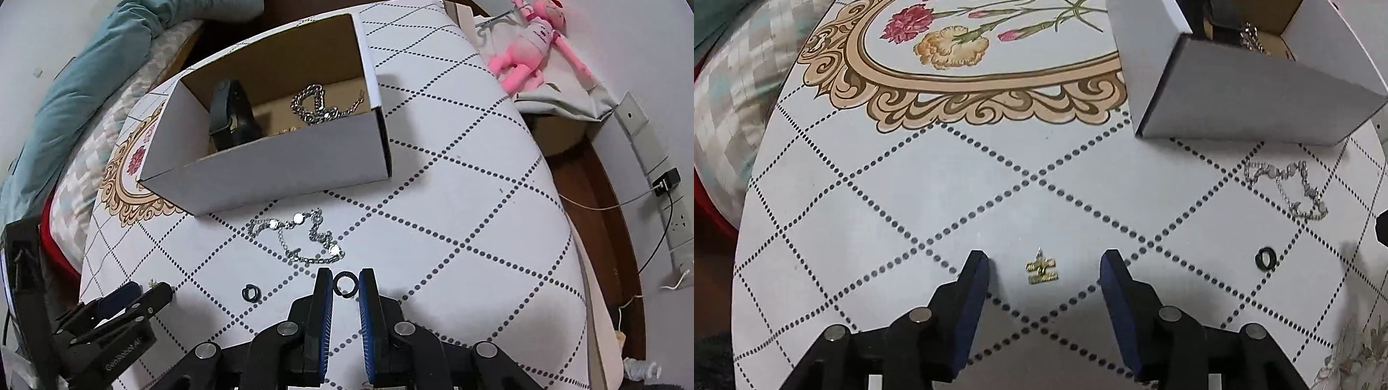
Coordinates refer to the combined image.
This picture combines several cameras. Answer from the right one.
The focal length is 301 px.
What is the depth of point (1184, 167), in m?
0.142
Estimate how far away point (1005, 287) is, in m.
0.122
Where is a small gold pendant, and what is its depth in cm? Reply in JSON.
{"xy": [1041, 270], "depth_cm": 12.5}
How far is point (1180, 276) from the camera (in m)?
0.122
